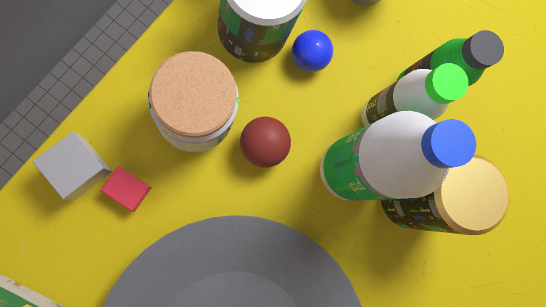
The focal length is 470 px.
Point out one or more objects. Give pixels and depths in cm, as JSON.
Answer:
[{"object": "ball", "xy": [312, 51], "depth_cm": 45.6}, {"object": "jar", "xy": [193, 101], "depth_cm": 37.8}, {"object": "bottle", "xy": [418, 93], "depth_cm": 38.5}]

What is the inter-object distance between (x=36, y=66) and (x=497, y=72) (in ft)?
3.27

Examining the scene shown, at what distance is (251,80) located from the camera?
0.48 metres

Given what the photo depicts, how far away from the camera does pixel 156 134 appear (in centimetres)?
46.4

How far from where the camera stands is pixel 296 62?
47.3 centimetres

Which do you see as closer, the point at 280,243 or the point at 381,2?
the point at 280,243

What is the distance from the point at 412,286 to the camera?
487mm

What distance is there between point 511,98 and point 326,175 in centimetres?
24.2

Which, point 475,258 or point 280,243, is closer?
point 280,243

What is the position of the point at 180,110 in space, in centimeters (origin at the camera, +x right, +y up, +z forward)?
(-7.5, 3.5, 37.6)

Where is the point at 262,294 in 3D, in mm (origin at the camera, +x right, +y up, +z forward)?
(-11, -138, 458)

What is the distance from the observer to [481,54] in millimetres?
383

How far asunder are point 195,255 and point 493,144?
0.34 metres

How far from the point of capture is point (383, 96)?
0.44 m

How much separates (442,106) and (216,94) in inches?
7.36

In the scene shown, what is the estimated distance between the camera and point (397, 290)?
484mm

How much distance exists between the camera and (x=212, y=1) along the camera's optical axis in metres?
0.49
